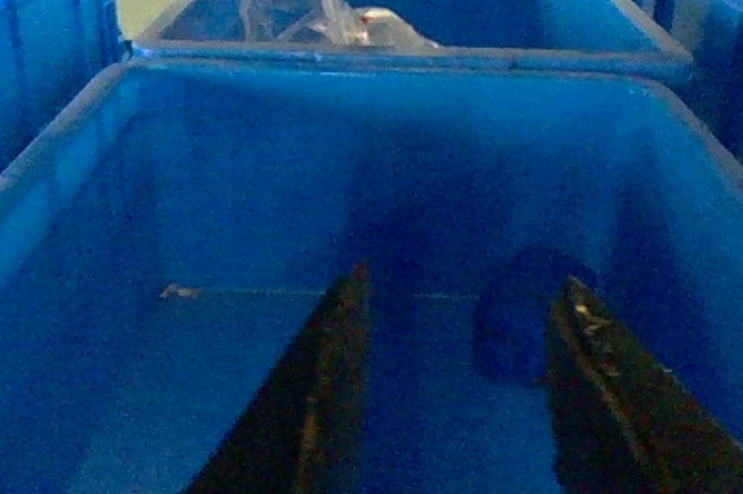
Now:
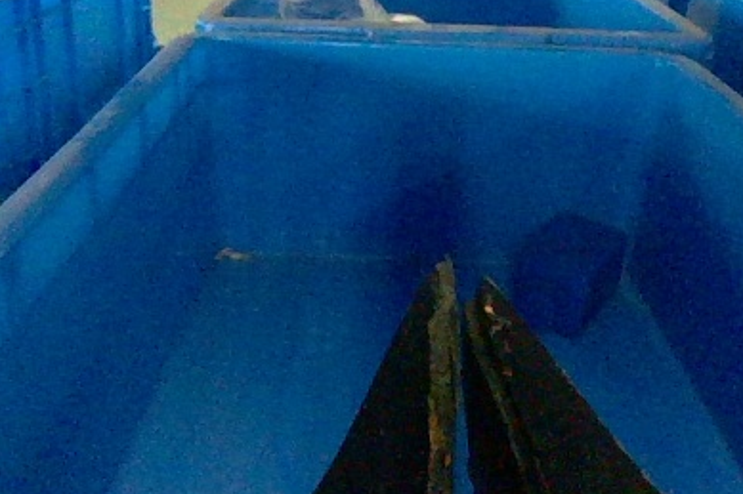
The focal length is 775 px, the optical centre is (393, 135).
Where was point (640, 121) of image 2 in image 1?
[612, 152]
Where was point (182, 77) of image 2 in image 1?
[108, 116]
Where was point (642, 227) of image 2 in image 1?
[614, 265]
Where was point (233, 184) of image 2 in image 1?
[178, 218]
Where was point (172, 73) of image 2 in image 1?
[94, 115]
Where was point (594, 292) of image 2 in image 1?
hidden
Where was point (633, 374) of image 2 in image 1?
hidden
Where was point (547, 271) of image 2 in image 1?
[508, 321]
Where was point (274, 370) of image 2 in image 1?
[213, 432]
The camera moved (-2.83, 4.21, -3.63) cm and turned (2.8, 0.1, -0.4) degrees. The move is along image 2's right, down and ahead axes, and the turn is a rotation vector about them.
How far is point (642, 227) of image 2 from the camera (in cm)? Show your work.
Match in image 1: (614, 265)
Lens distortion: small
Corrected for the turn = (614, 265) rotated by (-2.8, -0.1, 0.4) degrees = (614, 306)
Shift in y = 306 − 227 = 79 px
Pixels from centre = 306 − 135 = 171 px
Depth = (focal length × move down − pixels from centre × move ahead) / shift = (775 × 4.21 − 171 × (-3.63)) / 79 = (3262.75 − (-620.73)) / 79 = 3883.48 / 79 = 49.2 cm
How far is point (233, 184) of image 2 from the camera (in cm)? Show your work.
Match in image 1: (178, 218)
Lens distortion: small
Corrected for the turn = (178, 218) rotated by (-2.8, -0.1, 0.4) degrees = (174, 255)
Shift in y = 255 − 184 = 71 px
Pixels from centre = 255 − 135 = 120 px
Depth = (focal length × move down − pixels from centre × move ahead) / shift = (775 × 4.21 − 120 × (-3.63)) / 71 = (3262.75 − (-435.6)) / 71 = 3698.35 / 71 = 52.1 cm
